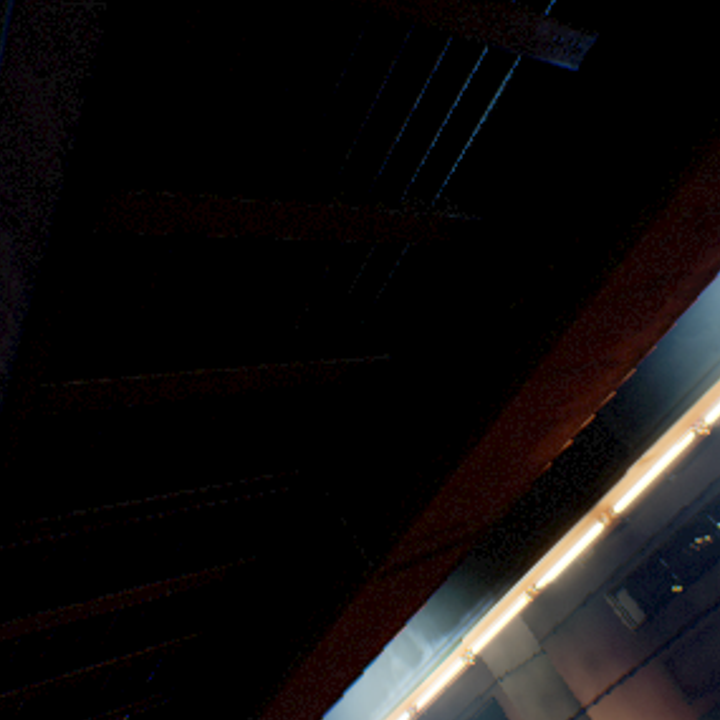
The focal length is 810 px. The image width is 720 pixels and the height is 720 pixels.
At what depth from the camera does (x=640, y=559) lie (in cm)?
3041

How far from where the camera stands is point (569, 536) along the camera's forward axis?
1368 cm

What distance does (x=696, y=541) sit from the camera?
97.4 feet

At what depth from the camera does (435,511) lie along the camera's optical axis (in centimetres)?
809

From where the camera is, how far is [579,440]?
12770mm

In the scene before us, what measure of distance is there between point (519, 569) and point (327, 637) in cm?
561

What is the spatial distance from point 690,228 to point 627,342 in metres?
1.55

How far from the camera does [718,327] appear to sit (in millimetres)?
10781

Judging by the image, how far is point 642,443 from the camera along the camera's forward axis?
1192 centimetres

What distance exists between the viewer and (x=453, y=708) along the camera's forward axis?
127ft

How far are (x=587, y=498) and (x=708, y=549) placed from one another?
1957cm

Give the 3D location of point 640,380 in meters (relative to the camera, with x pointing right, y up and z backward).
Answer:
(4.22, -0.28, -11.80)

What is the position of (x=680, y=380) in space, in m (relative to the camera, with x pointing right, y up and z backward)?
(4.64, -0.27, -11.32)

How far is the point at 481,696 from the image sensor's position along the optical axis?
3731cm

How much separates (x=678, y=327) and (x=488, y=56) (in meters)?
6.66

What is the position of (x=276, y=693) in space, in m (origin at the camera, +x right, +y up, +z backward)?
(-0.96, -4.02, -10.20)
